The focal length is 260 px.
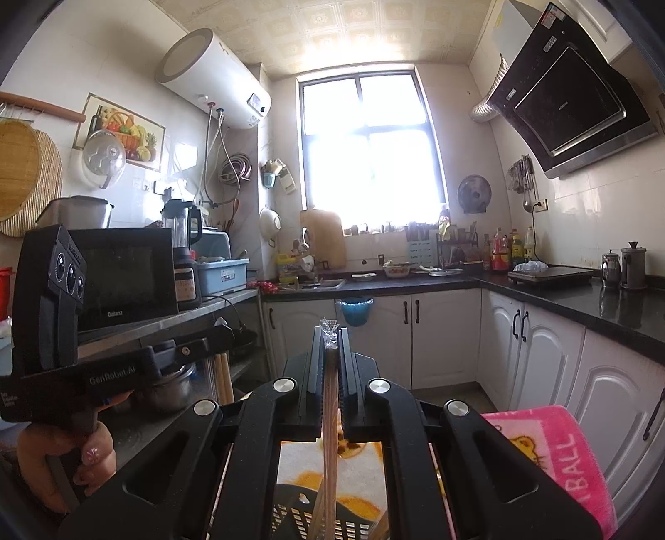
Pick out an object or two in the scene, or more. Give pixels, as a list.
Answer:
- dark slotted utensil basket (299, 515)

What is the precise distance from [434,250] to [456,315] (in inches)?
25.62

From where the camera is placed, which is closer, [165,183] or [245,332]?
[165,183]

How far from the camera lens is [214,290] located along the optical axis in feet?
3.659

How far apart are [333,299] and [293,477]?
1068mm

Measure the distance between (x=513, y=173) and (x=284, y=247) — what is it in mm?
1885

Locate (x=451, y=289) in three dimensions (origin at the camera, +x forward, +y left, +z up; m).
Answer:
(1.261, -0.647, -0.086)

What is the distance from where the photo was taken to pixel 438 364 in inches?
51.48

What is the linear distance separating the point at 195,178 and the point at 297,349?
1.243 meters

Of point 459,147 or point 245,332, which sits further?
point 459,147

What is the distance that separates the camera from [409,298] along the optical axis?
1.303 metres

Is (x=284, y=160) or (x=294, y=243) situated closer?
(x=294, y=243)

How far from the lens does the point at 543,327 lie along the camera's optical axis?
0.648 m

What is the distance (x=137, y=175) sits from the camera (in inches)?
36.77

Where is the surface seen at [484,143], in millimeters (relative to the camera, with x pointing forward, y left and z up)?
(1624, -1269, 1069)

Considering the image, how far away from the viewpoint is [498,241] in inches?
54.19

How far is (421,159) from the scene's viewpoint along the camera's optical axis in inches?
72.62

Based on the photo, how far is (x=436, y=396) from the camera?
1266 millimetres
